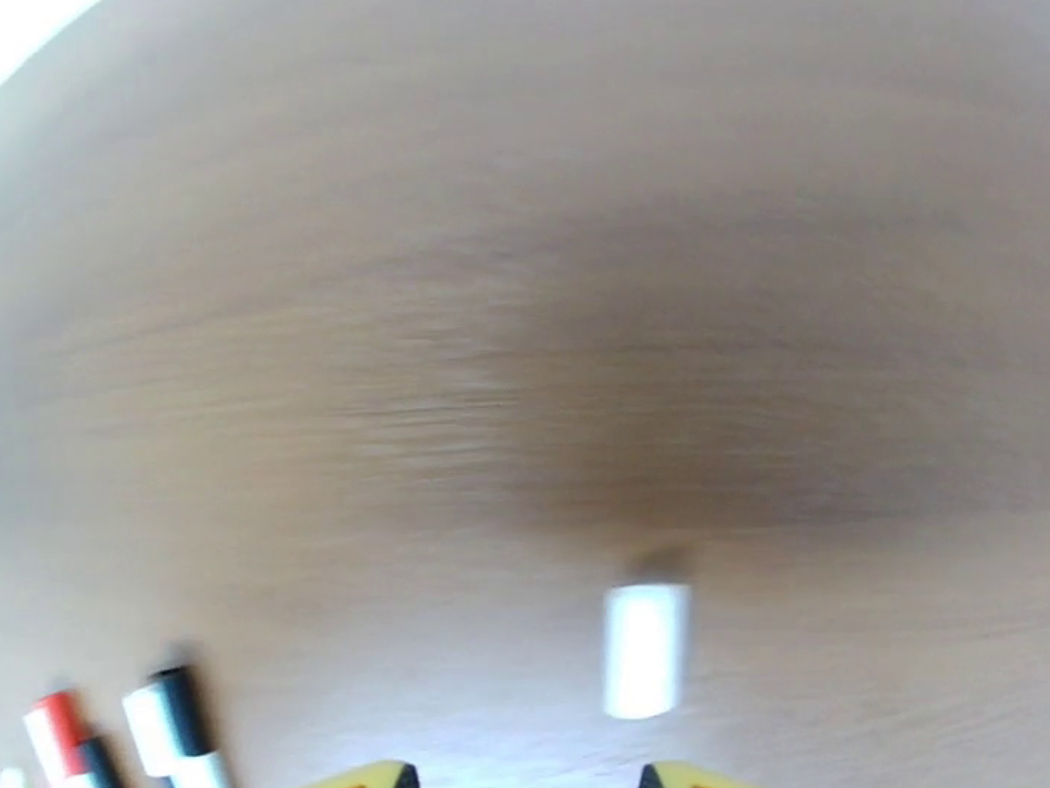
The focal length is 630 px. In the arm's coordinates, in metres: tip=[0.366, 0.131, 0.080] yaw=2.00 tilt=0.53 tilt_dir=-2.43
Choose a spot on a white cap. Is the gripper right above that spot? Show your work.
White cap: at (645, 651)
Going straight down, the gripper lands at: (598, 654)
Gap right in the image ~ 0.012 m
Gap up in the image ~ 0.005 m
Image right, in the arm's axes = (cos(yaw), sin(yaw)) = (cos(2.00), sin(2.00)) = (-0.416, 0.909)
Image up, in the arm's axes = (-sin(yaw), cos(yaw)) = (-0.909, -0.416)
Move = gap right * image right + gap up * image up = 0.012 * (-0.416, 0.909) + 0.005 * (-0.909, -0.416) = (-0.010, 0.009) m
Target = tip + move = (0.366, 0.131) + (-0.010, 0.009) = (0.356, 0.140) m
Length of the move = sqrt((-0.010)**2 + 0.009**2) = 0.013 m
Lined up (within 0.02 m)? 0.013 < 0.02, so yes
